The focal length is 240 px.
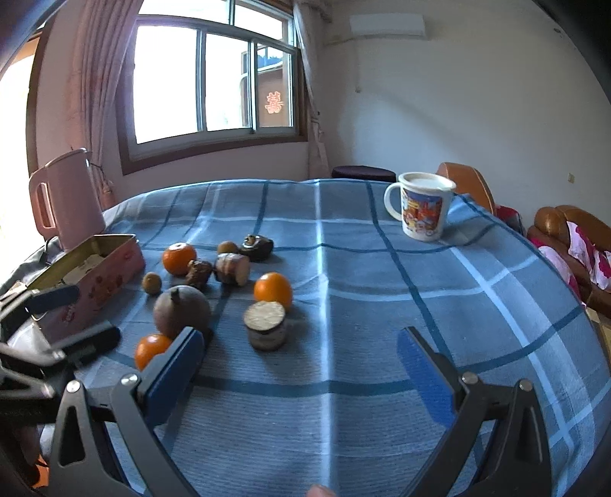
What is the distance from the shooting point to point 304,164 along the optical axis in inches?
93.71

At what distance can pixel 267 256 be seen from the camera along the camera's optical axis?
0.999ft

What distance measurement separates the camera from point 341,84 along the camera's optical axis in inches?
79.39

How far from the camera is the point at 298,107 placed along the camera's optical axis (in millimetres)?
2053

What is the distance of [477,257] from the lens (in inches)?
10.28

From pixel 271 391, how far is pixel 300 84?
2.628 meters

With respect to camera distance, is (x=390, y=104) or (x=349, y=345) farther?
(x=390, y=104)

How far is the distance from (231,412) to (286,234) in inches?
10.95

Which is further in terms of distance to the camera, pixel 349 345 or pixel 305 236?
pixel 305 236

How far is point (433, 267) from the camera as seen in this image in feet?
0.899

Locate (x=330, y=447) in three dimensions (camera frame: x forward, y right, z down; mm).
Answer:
(106, 19, 110)

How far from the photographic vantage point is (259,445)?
0.357 ft

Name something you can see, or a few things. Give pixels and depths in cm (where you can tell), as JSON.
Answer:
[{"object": "printed mug", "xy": [422, 208], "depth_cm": 31.5}, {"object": "pink kettle", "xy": [68, 205]}, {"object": "purple fruit", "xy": [181, 310], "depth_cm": 16.1}, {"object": "tin box", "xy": [87, 275]}, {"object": "blue checked tablecloth", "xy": [343, 382], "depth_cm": 14.6}]

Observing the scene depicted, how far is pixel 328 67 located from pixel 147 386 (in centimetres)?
296.9

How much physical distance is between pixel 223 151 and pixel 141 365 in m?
1.657

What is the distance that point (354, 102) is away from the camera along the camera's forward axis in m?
2.063

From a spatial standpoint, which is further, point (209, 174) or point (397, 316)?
point (209, 174)

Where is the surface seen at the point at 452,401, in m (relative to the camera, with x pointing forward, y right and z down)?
(0.056, 0.052, 0.047)
